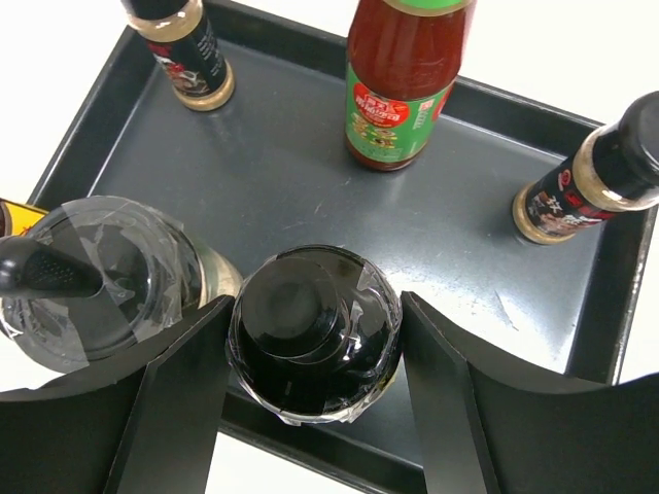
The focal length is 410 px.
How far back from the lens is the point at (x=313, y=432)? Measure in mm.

226 millimeters

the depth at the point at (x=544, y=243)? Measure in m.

0.245 meters

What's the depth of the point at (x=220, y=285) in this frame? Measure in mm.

178 millimeters

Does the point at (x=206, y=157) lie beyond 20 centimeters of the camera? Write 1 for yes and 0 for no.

1

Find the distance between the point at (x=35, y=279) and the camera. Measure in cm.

10.4 centimeters

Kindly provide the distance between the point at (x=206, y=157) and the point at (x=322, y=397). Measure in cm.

19.7 centimeters

